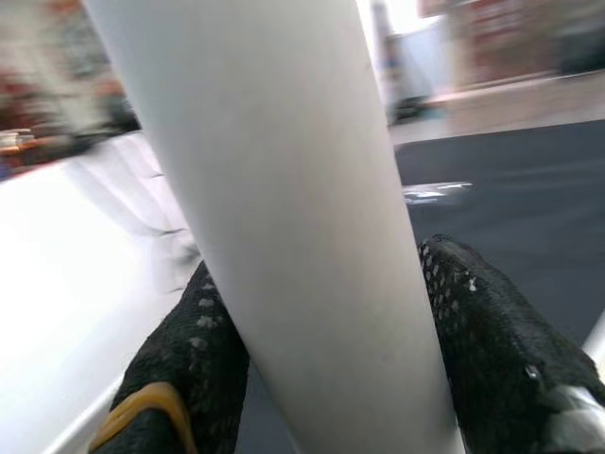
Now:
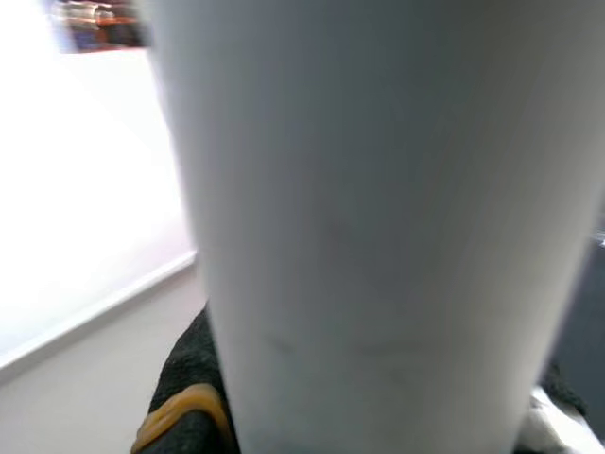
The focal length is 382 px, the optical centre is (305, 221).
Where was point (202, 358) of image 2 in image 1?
on the gripper
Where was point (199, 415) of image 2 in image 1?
on the gripper
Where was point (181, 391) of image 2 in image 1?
on the gripper
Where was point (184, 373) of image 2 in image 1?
on the gripper
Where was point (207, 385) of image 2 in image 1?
on the gripper
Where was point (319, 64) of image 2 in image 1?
out of view
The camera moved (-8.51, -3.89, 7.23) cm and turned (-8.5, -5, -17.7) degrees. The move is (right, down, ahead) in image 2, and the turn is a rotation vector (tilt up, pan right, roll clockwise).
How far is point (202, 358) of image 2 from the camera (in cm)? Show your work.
In image 1: it moves with the camera, so can't triangulate
Depth by eye ≈ 7.0 cm
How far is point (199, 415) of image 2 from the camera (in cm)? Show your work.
In image 1: it moves with the camera, so can't triangulate
Depth by eye ≈ 6.4 cm
